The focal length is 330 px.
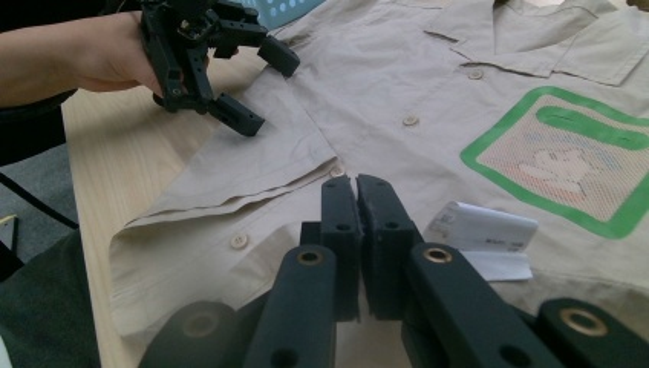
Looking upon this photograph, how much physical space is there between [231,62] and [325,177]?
0.241 meters

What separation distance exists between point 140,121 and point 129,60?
0.083 m

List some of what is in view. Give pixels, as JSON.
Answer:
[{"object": "white label", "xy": [485, 230]}]

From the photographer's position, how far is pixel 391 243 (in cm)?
7.8

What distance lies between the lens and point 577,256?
0.507 feet

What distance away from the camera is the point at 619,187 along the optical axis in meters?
0.174

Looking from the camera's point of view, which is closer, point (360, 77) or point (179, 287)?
point (179, 287)

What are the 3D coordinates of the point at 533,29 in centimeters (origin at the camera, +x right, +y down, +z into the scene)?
(18.5, -13.5, 29.1)

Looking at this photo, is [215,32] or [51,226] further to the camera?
[51,226]

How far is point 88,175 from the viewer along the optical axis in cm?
29.1

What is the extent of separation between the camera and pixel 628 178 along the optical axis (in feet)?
0.578

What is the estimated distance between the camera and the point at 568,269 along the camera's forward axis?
15.1 cm

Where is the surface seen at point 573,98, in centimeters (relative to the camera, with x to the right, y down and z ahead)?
(17.0, -5.7, 22.5)

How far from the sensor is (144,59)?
26.6cm

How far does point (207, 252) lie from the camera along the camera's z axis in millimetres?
200

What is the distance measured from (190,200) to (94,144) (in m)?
0.175

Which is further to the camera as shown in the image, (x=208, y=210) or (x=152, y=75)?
(x=152, y=75)

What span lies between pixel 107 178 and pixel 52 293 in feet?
0.448
